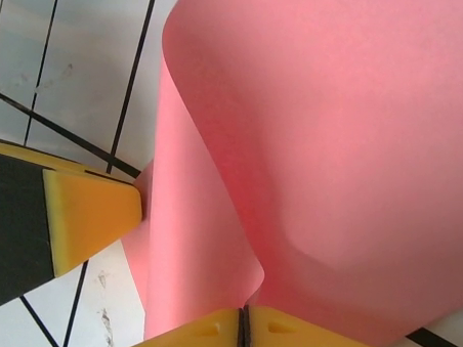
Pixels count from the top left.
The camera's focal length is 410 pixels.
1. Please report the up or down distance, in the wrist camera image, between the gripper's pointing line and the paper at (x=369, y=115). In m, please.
0.041 m up.
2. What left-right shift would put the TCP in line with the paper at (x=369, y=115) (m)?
0.032 m right.
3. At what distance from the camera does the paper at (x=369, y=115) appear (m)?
0.102 m.
